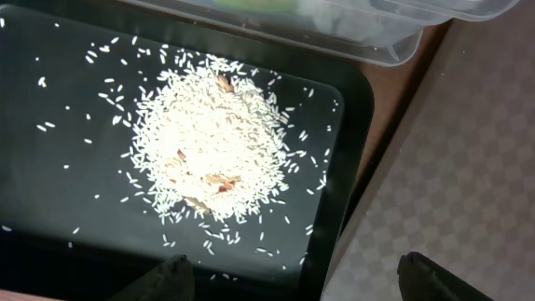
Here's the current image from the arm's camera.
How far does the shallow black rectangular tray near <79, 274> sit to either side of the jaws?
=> 15.7 cm to the left
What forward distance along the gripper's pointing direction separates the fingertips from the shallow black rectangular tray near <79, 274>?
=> 9.0 cm
